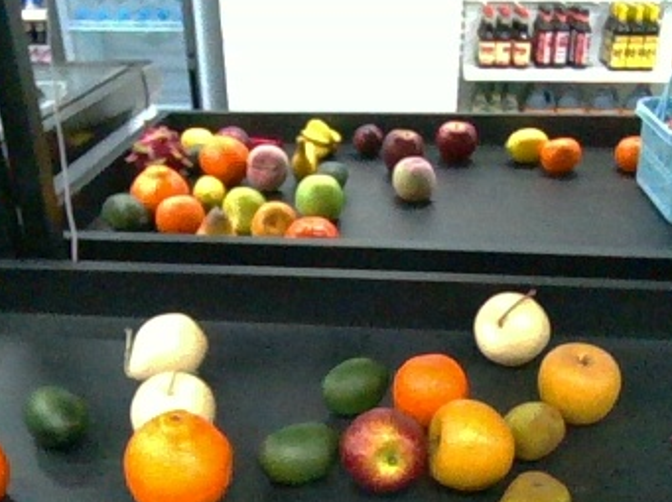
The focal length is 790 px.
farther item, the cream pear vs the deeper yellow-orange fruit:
the cream pear
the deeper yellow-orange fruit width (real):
84 mm
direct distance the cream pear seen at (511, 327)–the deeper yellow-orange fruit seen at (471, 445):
278 mm
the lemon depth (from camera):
1840 mm
